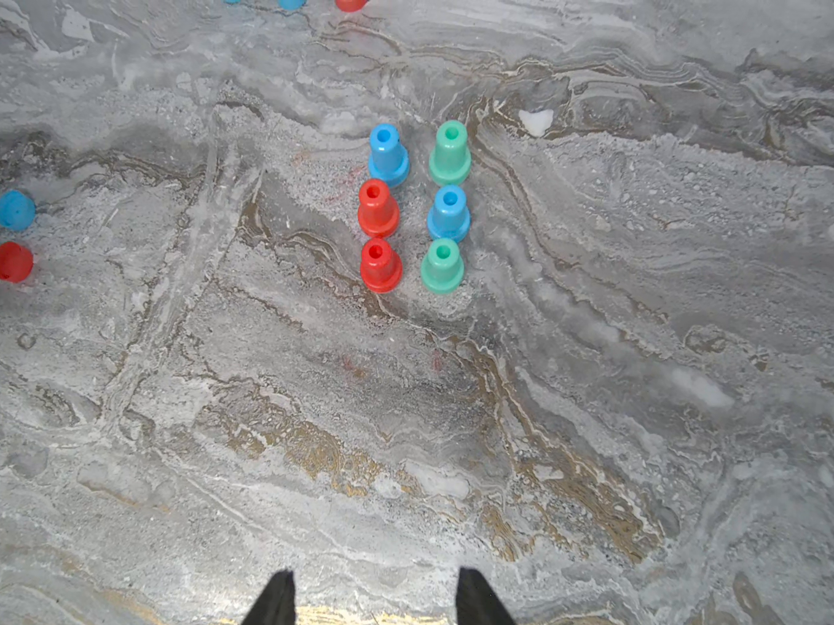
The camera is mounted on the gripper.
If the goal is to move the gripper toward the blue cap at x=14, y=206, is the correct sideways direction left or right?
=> Left.
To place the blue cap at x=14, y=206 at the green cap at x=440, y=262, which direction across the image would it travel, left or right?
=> Right.
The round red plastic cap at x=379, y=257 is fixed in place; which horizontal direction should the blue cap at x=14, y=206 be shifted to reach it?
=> Right.
